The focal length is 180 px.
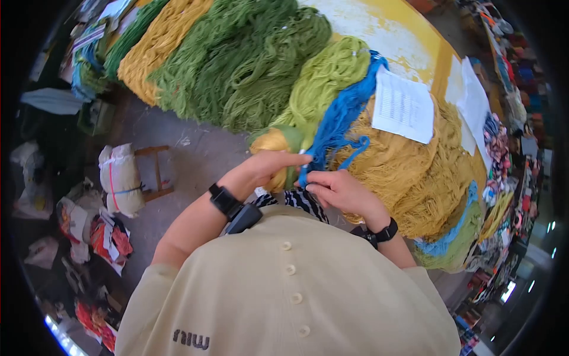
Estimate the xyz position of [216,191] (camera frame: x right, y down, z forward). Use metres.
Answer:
(-0.119, 0.020, 0.294)

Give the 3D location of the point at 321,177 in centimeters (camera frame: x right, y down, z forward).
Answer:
(6.2, -0.5, 32.9)

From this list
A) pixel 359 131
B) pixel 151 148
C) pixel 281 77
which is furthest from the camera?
pixel 151 148

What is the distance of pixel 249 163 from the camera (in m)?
0.306

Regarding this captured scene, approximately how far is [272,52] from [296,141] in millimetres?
300

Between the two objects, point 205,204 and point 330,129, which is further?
point 330,129

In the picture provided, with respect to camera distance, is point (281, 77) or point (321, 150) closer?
point (281, 77)

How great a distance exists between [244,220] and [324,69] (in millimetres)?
493

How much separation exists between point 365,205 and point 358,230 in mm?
54

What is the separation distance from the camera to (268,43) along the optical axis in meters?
0.408

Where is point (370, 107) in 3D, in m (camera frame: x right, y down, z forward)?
(0.267, -0.234, 0.509)

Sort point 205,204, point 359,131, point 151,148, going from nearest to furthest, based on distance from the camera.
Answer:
point 205,204 → point 359,131 → point 151,148

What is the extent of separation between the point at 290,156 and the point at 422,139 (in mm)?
421

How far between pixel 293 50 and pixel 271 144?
1.076ft

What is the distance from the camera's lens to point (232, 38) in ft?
1.315

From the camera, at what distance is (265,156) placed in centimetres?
31.5

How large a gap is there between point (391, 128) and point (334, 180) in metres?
0.307

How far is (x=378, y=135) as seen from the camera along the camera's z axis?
0.513 meters

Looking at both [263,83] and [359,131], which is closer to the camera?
[263,83]

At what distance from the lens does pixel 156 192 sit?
3.167 feet

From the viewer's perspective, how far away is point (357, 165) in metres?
0.516

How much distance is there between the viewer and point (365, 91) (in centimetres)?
50.7

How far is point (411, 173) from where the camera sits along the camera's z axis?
0.498 metres
